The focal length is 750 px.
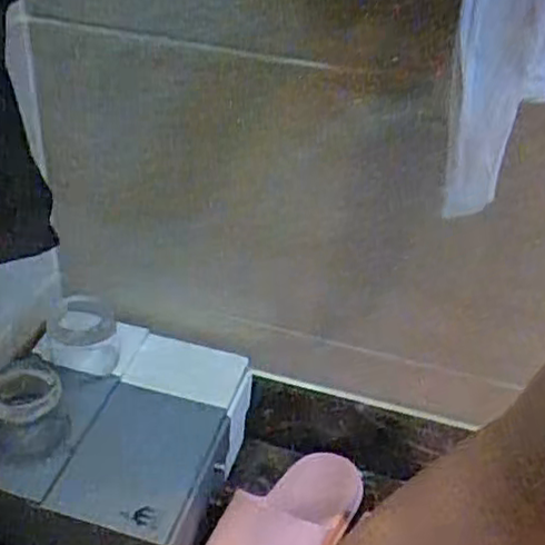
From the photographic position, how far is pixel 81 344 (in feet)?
2.559

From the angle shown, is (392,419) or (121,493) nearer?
(121,493)

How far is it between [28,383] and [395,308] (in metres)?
0.362

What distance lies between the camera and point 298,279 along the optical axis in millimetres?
752

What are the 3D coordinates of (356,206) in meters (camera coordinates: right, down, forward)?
(0.075, -0.059, 0.685)

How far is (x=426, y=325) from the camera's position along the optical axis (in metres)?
0.756

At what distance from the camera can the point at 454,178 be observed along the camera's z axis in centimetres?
54.2

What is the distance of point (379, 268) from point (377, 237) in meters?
0.036

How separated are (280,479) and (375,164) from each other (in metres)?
0.370

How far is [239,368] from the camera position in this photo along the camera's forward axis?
80.7 centimetres

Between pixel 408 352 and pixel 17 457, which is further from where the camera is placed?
pixel 408 352

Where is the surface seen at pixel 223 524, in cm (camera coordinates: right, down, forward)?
(-4.8, 24.3, 71.8)

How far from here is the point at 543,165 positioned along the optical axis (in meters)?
0.592

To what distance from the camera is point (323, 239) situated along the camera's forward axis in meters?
0.712

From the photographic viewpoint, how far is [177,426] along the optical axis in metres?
0.738

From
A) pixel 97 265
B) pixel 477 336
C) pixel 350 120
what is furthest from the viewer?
pixel 97 265

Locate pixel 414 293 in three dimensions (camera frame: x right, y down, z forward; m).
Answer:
(0.137, 0.020, 0.737)

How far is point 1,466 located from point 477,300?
0.452 meters

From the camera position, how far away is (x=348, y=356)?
793 mm

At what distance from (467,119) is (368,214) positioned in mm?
186

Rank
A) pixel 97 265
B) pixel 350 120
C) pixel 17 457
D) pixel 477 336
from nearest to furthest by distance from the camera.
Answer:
pixel 350 120, pixel 17 457, pixel 477 336, pixel 97 265

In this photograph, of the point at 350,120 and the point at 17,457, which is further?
the point at 17,457

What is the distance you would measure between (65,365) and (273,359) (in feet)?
0.724
